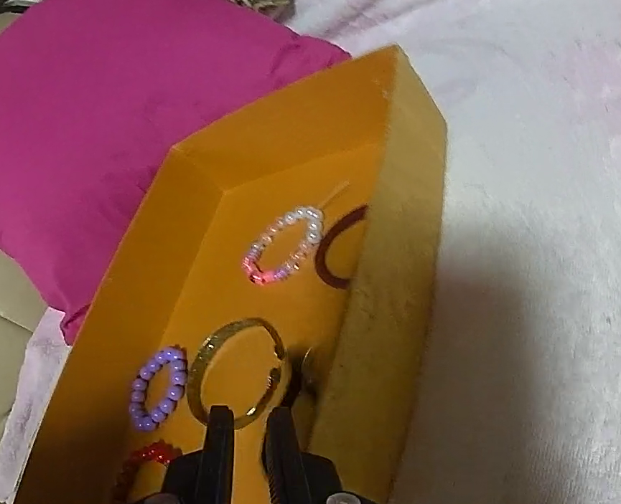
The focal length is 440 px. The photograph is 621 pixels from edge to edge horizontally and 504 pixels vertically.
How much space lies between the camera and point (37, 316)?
0.420 m

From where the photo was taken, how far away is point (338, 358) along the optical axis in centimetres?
12.8

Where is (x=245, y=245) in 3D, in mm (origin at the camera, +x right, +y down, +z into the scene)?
(-44, -4, 295)

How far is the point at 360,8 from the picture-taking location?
44.5 centimetres

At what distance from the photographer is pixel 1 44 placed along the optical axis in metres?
0.379

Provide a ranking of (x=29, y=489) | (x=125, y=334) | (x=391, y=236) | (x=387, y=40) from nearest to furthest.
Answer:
(x=391, y=236) → (x=29, y=489) → (x=125, y=334) → (x=387, y=40)

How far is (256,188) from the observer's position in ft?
1.083

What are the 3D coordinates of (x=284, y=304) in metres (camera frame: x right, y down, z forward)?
(-0.014, 0.028, 0.236)

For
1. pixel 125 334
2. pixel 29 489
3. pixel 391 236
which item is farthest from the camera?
pixel 125 334

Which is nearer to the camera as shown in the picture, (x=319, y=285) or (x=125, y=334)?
(x=319, y=285)

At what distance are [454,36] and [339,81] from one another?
15.5cm

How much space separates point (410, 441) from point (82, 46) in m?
0.446

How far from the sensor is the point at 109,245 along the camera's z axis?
0.360 m

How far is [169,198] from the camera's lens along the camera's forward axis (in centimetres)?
31.8

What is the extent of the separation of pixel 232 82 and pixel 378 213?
0.907 feet

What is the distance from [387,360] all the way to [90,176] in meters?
0.308

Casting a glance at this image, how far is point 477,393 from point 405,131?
0.114m

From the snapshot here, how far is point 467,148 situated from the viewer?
0.234 m

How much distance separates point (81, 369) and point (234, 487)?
5.26 inches

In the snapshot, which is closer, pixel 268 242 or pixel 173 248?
pixel 268 242

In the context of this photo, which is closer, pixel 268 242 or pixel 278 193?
pixel 268 242

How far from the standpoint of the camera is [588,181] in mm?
180

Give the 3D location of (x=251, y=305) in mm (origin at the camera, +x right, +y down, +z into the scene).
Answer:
(-34, 31, 252)
